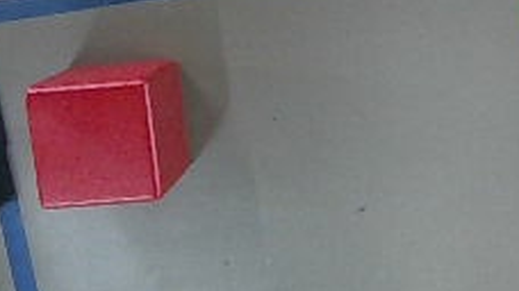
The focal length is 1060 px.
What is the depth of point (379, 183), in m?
0.457
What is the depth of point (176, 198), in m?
0.462
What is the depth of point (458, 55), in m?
0.448
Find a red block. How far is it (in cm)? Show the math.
Position in the image: (110, 132)
Opposite edges: (32, 140), (186, 127)
Apparent size = √((186 − 32)² + (140 − 127)²) = 155 px
Physical size ≈ 6.3 cm
Depth = focal length × physical size / apparent size = 1060 × 6.3 / 155 = 43.1 cm
